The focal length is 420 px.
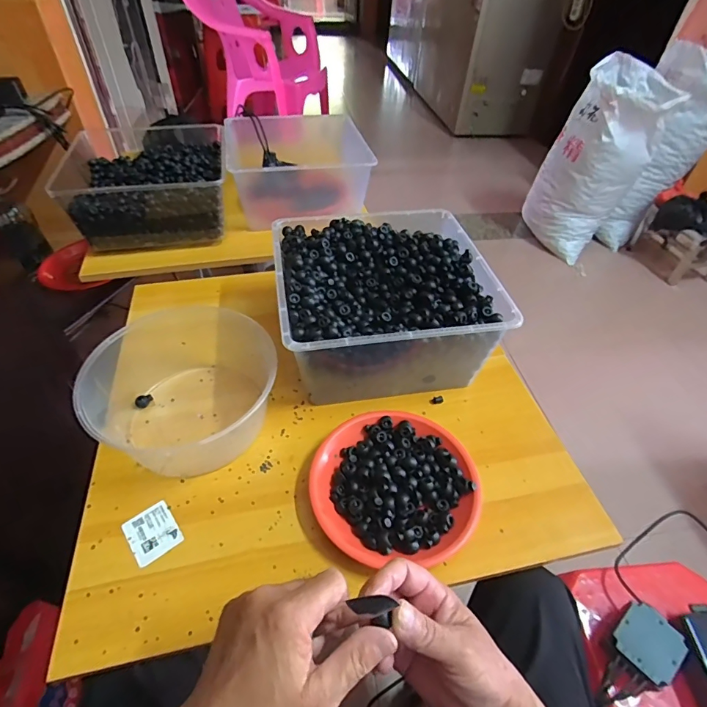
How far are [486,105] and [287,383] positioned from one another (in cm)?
225.1

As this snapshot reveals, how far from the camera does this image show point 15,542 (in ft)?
2.138

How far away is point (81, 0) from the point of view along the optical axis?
1608 millimetres

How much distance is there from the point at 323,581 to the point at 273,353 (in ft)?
0.990

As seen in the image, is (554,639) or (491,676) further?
(554,639)

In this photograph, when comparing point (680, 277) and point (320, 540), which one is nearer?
point (320, 540)

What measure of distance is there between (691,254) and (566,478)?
1.523 meters

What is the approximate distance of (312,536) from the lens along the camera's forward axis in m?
0.482

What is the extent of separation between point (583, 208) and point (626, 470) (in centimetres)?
98.3

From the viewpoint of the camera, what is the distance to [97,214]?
2.500ft

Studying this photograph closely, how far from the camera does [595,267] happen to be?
1.605m

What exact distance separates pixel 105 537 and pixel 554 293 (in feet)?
4.934

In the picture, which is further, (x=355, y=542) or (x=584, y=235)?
(x=584, y=235)

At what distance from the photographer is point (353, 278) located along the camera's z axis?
2.057 ft

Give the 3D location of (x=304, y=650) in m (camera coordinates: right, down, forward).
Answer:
(-0.031, 0.191, 0.273)

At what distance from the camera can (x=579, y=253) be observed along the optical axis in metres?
1.630

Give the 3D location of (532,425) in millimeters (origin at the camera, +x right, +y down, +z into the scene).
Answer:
(252, 100, 596)

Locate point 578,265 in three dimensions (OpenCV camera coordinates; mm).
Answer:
(866, -338, 1636)

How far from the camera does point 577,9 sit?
192.9 cm

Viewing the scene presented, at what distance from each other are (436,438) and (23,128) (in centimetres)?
124.3

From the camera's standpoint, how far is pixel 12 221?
50.76 inches

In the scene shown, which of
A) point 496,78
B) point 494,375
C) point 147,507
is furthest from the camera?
point 496,78

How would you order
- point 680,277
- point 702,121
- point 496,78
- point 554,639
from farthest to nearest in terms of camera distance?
point 496,78 → point 680,277 → point 702,121 → point 554,639
